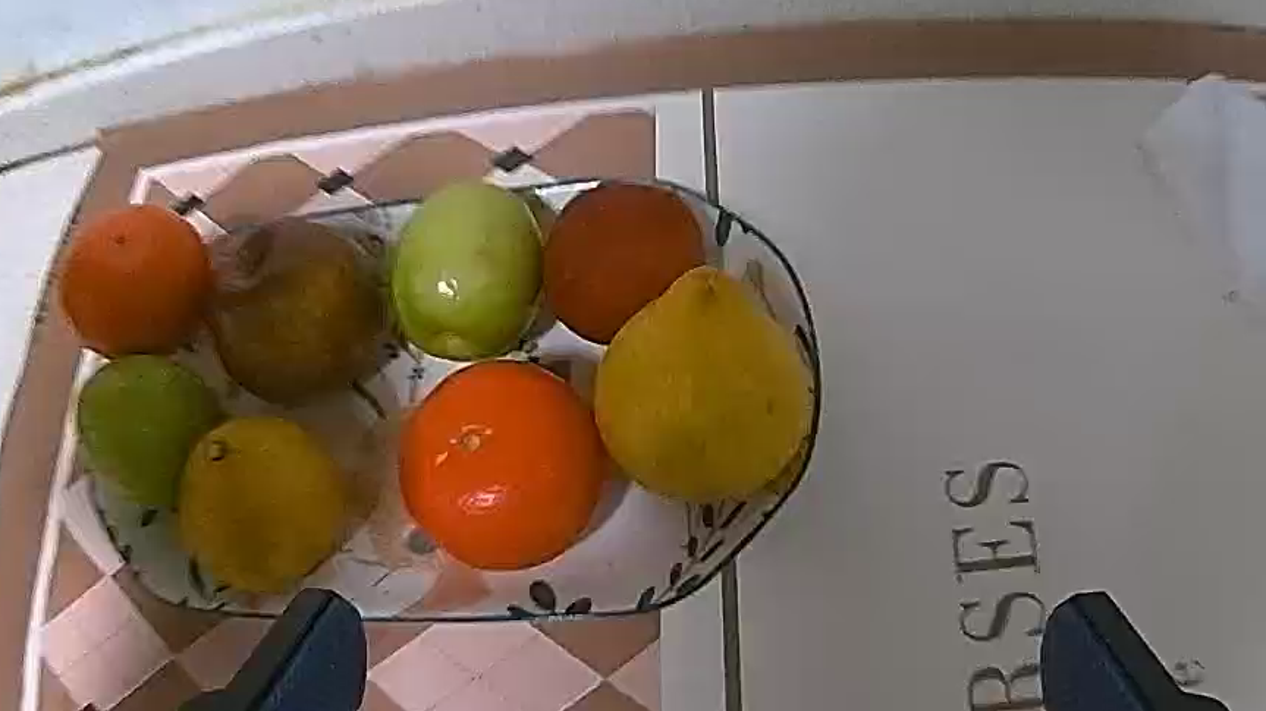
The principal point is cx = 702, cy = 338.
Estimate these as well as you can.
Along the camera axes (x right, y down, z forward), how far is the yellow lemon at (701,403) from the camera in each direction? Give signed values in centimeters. (0.0, 1.5, 24.3)
